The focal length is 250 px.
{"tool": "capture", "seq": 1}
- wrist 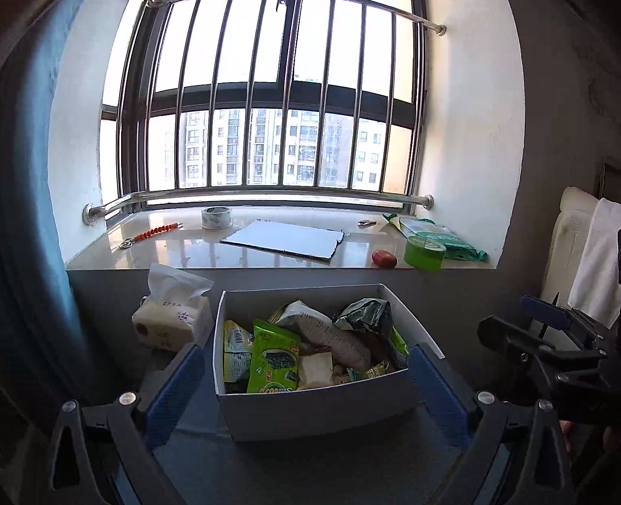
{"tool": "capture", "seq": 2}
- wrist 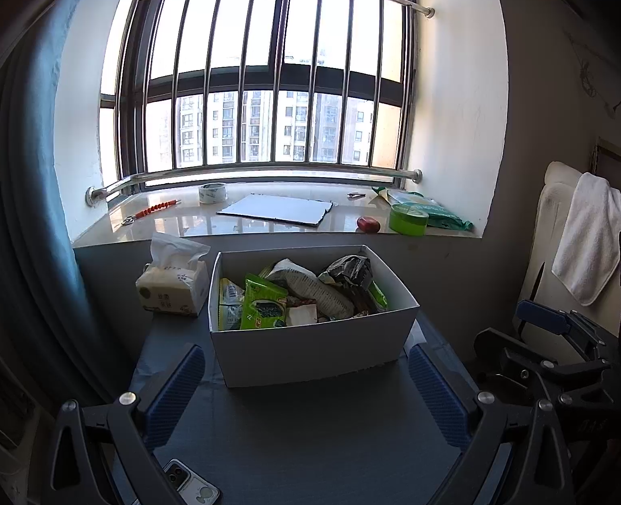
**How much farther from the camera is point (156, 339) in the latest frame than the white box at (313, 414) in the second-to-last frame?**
12.3cm

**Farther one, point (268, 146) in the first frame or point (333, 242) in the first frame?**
Point (268, 146) in the first frame

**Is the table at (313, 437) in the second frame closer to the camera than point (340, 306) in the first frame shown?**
Yes

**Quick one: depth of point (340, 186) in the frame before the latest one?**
Approximately 89.8cm

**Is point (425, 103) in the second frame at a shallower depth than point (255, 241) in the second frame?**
No

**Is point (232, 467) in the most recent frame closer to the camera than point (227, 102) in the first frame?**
Yes

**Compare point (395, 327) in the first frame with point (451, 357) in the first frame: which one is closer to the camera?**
Point (395, 327) in the first frame

